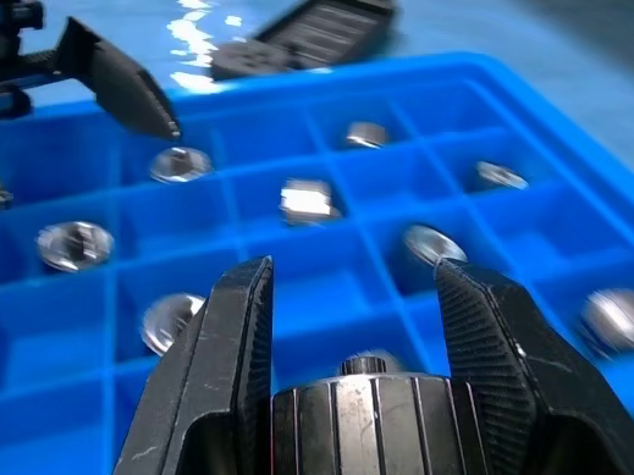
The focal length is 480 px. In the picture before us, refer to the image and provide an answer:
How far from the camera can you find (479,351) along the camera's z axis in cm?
7.8

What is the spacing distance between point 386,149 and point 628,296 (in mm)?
131

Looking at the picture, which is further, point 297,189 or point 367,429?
point 297,189

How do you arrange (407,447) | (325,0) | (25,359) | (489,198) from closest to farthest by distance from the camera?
(407,447) < (25,359) < (489,198) < (325,0)

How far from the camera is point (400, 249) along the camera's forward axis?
233mm

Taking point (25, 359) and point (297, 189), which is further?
point (297, 189)

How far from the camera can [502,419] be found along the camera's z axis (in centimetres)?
6.8

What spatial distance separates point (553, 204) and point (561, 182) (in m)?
0.012

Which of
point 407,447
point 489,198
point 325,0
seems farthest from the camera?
point 325,0

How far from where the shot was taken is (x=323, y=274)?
9.20 inches

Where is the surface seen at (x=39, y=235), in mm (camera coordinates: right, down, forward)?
(-136, -1, 232)

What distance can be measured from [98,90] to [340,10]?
316 mm

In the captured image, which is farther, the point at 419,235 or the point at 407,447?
the point at 419,235

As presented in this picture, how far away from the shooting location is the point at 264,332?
7.9 centimetres

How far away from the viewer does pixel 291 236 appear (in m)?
0.218

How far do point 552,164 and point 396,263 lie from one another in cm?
9.9

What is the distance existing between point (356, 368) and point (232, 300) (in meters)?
0.023

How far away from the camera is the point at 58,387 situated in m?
0.163

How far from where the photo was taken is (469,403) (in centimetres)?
7.4

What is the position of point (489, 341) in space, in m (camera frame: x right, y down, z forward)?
(0.026, 0.016, 0.074)

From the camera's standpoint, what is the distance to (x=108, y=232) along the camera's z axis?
0.231 m

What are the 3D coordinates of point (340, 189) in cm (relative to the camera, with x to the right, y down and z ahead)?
(1.1, -2.4, 24.1)

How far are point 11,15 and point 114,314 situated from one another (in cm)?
12.2
